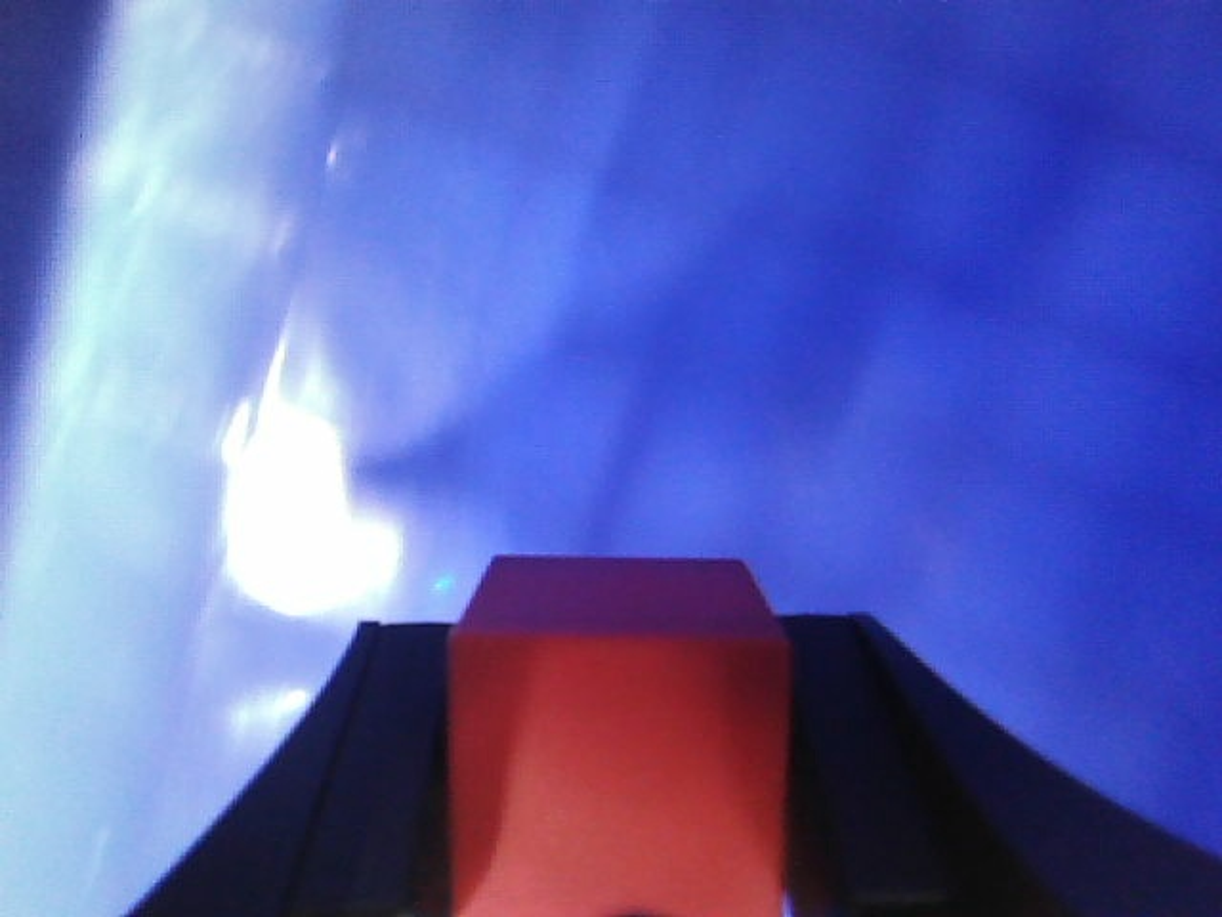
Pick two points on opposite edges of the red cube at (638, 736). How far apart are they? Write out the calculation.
True size ≈ 3.3 cm
Opposite edges: (449, 736), (789, 736)
Size in pixels = 789 − 449 = 340 px
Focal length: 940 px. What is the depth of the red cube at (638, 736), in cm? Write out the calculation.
Distance from the camera = focal length × true size ÷ size in pixels = 940 × 3.3 ÷ 340 = 9.1 cm
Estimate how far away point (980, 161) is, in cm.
17.3
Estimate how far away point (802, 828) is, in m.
0.091
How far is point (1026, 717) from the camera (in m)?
0.184
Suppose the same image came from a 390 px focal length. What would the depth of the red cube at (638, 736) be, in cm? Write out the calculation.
Distance from the camera = focal length × true size ÷ size in pixels = 390 × 3.3 ÷ 340 = 3.8 cm
